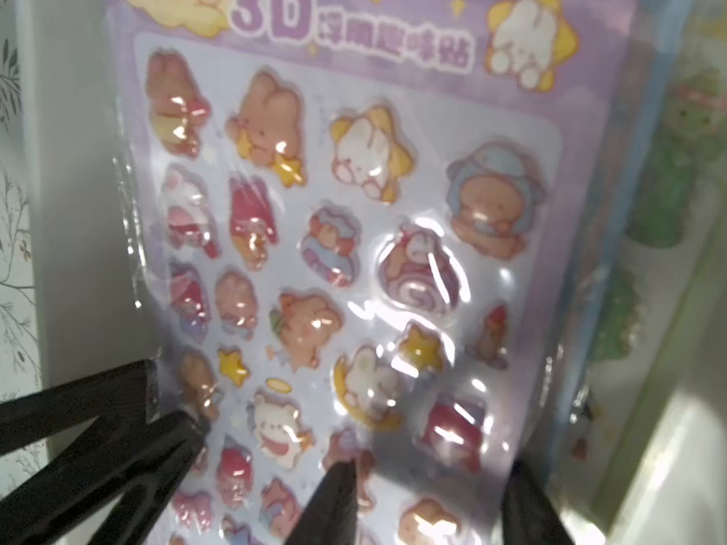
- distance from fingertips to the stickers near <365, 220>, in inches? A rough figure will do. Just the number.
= 2
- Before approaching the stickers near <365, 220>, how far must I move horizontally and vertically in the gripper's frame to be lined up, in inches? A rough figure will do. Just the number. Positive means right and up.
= -1, 2
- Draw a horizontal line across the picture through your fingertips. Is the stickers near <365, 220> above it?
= yes
